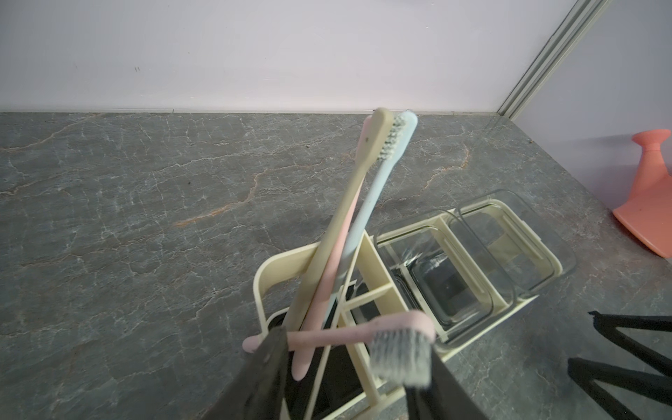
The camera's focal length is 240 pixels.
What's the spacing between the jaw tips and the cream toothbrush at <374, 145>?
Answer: 7.9 centimetres
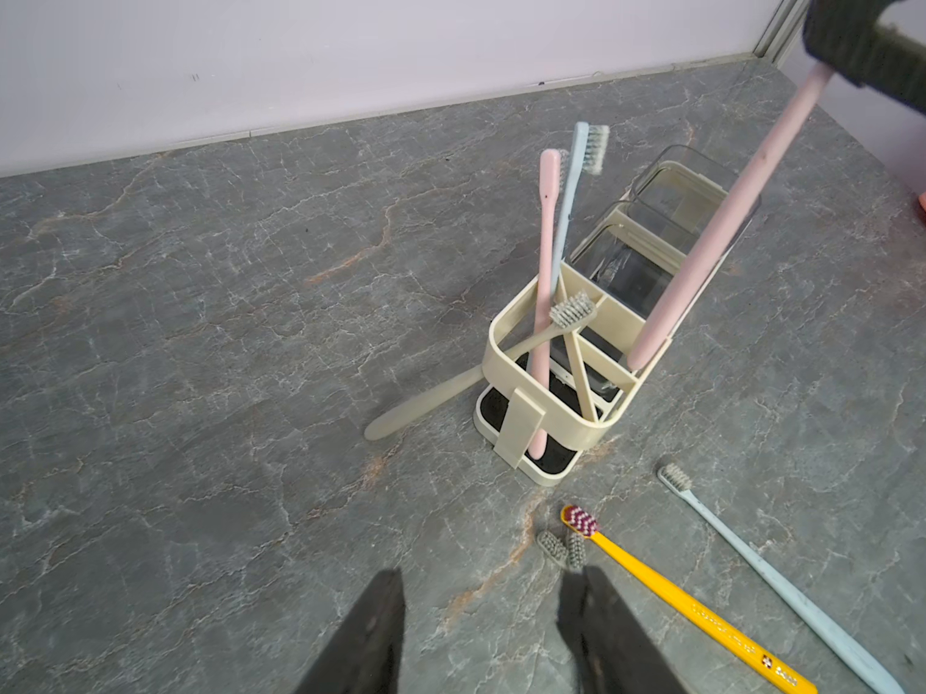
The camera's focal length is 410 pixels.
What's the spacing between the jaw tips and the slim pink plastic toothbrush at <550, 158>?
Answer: 19.0 centimetres
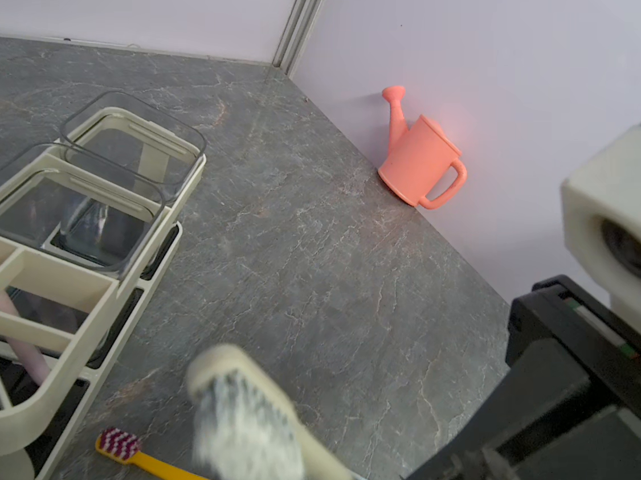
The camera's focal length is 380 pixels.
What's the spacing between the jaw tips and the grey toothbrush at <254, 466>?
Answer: 4.2 centimetres
